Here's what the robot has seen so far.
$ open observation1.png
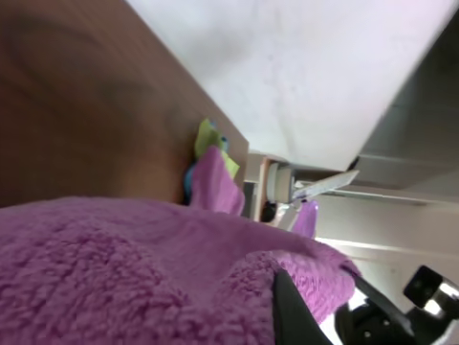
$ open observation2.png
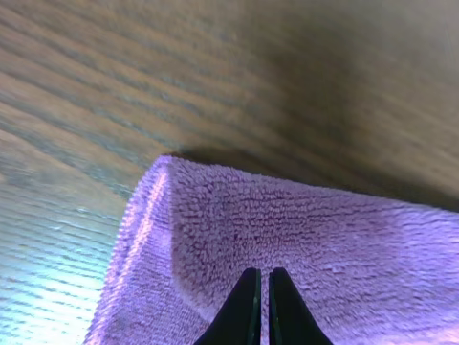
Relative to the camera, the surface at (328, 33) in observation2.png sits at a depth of 17.4 centimeters.
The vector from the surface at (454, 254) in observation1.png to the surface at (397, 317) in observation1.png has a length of 315.2 centimeters.
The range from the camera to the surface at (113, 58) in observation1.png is 34.4 centimeters.
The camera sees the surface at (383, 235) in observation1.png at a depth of 289.4 centimeters.
